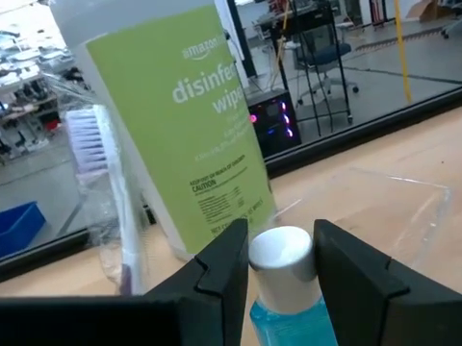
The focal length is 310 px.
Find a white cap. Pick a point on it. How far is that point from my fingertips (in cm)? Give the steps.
Where the fingertips would meet: at (280, 230), depth ≈ 11.0 cm
White cap: at (282, 263), depth ≈ 9.8 cm
Ahead = object depth − fingertip depth = 9.8 − 11.0 = -1.2 cm
Right of the fingertips ≈ 0.0 cm
Down from the fingertips ≈ 0.8 cm
Distance = √(ahead² + right² + down²) = √((-1.2)² + 0.0² + 0.8²) = 1.4 cm
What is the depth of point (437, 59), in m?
2.763
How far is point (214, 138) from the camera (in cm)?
21.7
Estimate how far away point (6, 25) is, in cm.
434.8
